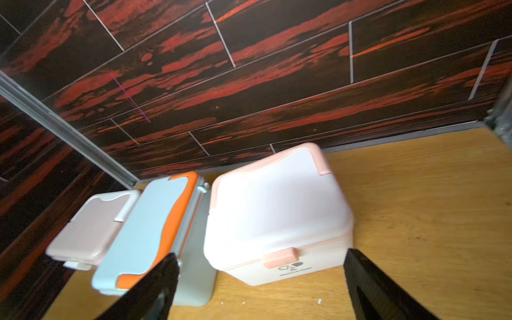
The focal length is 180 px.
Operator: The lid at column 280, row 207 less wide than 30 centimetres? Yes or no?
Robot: yes
